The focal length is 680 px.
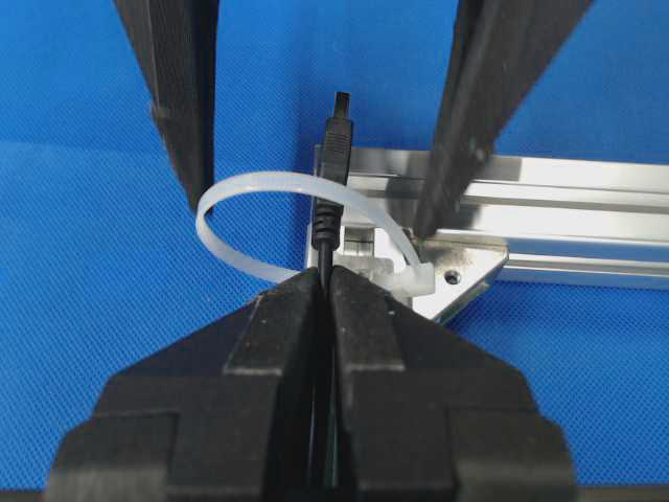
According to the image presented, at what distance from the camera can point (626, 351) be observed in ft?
0.661

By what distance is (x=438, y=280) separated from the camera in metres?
0.184

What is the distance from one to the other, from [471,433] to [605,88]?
21.4cm

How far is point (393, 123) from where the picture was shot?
0.240 m

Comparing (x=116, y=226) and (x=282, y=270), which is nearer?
(x=282, y=270)

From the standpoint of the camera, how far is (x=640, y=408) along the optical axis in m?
0.193

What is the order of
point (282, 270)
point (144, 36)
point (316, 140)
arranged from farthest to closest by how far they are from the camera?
point (316, 140) > point (282, 270) > point (144, 36)

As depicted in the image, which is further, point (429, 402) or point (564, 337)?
point (564, 337)

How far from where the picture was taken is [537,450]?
0.234 feet

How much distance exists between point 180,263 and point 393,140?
8.5 cm

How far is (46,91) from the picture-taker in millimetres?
242

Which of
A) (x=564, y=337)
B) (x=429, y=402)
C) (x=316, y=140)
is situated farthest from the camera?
(x=316, y=140)

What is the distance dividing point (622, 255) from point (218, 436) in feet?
0.507

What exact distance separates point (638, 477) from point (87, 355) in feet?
0.516

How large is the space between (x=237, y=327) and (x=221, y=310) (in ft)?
0.316

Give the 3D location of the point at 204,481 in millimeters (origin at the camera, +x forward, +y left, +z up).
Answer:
(67, 12, -22)

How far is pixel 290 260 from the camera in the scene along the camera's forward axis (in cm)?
21.3

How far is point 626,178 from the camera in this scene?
0.195m

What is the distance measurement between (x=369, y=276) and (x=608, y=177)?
0.078 metres

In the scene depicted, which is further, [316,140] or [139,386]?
[316,140]

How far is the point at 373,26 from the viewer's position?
0.263 meters

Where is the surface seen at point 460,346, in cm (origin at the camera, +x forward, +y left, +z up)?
(9.8, -1.9, -1.2)

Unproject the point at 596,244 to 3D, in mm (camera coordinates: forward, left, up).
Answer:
(188, -73, 5)
